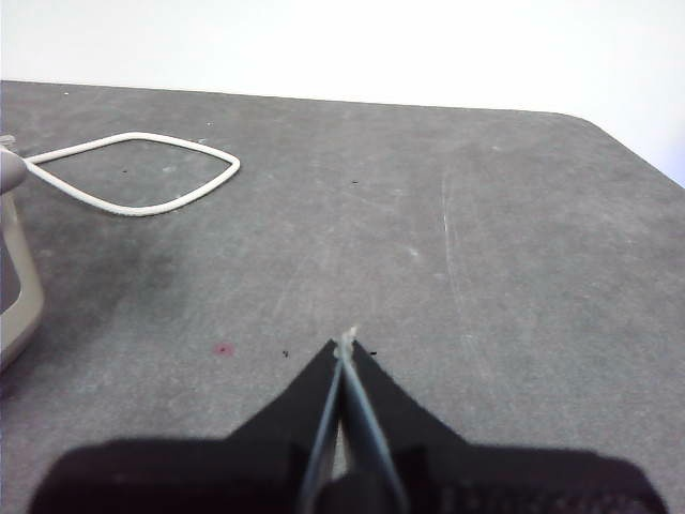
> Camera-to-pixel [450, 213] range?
17.7 inches
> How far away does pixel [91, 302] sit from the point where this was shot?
12.1 inches
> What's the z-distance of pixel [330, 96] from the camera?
28.1 inches
